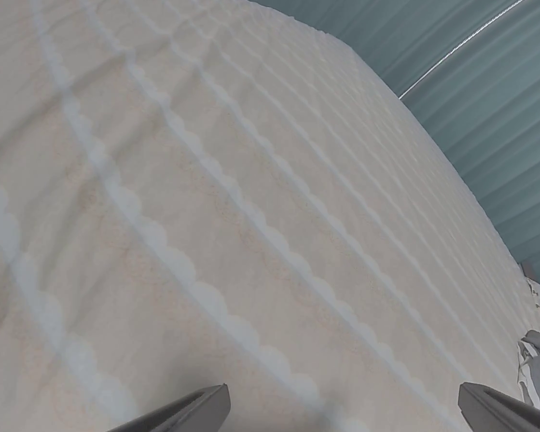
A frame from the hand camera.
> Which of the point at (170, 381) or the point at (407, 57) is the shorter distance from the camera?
the point at (170, 381)
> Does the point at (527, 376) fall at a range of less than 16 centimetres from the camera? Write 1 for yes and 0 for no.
0
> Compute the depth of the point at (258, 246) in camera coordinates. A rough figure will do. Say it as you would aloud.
twenty centimetres
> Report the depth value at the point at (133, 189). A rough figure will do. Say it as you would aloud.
seventeen centimetres
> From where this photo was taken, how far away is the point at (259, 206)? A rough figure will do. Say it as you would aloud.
twenty-two centimetres
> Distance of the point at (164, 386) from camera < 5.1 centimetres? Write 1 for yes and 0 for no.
0
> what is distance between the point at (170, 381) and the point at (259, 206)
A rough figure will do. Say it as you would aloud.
fifteen centimetres
